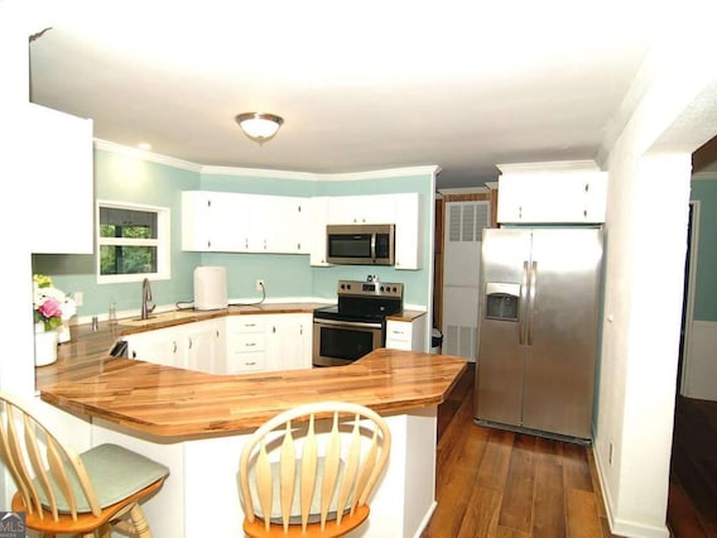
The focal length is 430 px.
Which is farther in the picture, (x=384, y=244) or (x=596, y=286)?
(x=384, y=244)

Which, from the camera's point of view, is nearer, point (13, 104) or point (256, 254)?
point (13, 104)

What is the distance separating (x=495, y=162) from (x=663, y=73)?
2276mm

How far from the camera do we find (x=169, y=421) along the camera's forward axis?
1434mm

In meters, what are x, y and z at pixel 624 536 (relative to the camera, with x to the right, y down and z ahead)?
(1.42, 1.43, 2.34)

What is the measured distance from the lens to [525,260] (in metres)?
3.59

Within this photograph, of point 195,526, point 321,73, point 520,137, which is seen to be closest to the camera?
point 195,526

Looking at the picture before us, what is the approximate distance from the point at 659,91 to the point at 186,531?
2666 millimetres

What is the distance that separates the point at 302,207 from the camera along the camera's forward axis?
4872 millimetres

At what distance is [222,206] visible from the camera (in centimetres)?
453

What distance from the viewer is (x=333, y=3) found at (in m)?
1.55

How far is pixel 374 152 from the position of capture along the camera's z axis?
3.88 meters

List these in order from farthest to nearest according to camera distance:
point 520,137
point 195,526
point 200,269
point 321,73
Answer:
point 200,269 → point 520,137 → point 321,73 → point 195,526

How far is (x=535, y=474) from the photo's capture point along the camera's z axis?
2988 millimetres

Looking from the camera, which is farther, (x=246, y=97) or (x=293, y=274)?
(x=293, y=274)

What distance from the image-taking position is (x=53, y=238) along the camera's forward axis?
1913 millimetres

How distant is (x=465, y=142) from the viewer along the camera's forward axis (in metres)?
3.43

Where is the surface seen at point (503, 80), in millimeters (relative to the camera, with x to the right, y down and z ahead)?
(732, -958, 2203)

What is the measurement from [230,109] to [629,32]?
6.97 ft

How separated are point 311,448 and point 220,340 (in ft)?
10.5

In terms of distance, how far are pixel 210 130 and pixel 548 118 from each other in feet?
7.79

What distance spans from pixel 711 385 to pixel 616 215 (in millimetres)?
2877

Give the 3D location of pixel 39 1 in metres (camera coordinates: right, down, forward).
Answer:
(-1.17, -0.98, 1.56)
